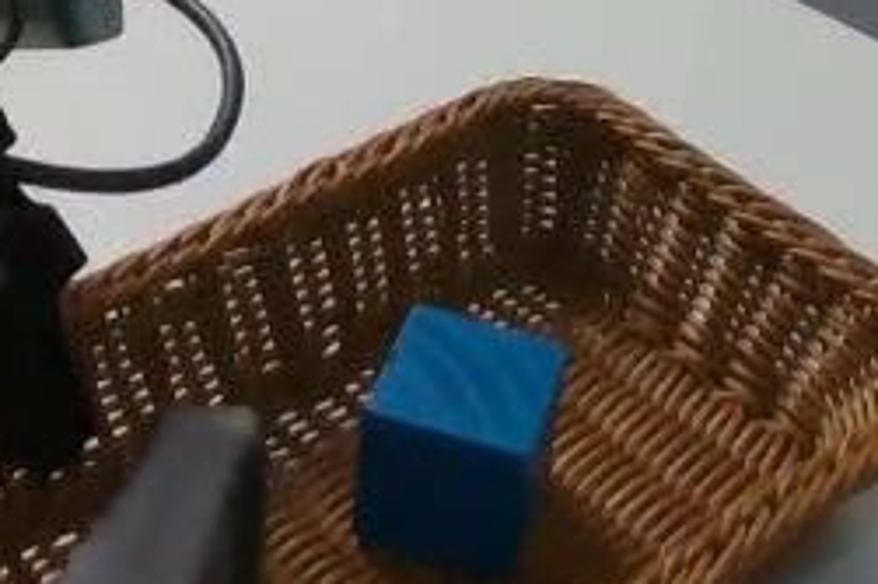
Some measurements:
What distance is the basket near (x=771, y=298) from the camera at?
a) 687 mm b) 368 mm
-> a
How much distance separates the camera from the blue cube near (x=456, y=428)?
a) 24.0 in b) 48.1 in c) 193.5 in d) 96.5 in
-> a
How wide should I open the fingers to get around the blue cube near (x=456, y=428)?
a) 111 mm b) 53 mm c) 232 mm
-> b
